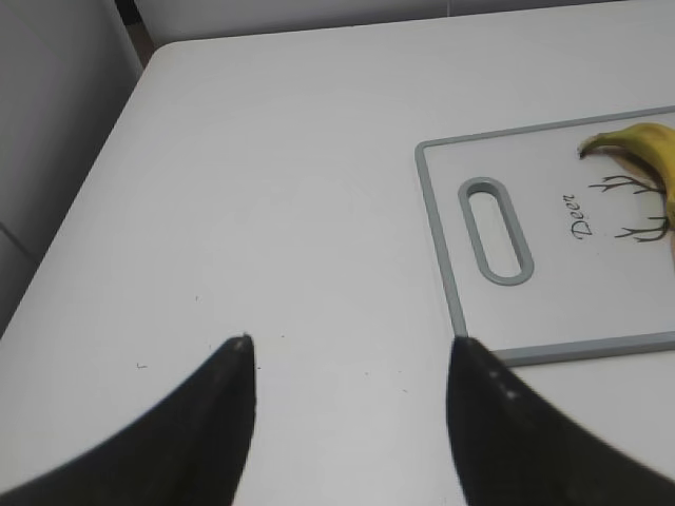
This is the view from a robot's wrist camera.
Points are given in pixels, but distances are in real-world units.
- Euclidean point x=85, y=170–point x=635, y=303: 56.4 cm
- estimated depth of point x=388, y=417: 33.6 cm
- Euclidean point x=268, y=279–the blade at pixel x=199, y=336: No blade visible
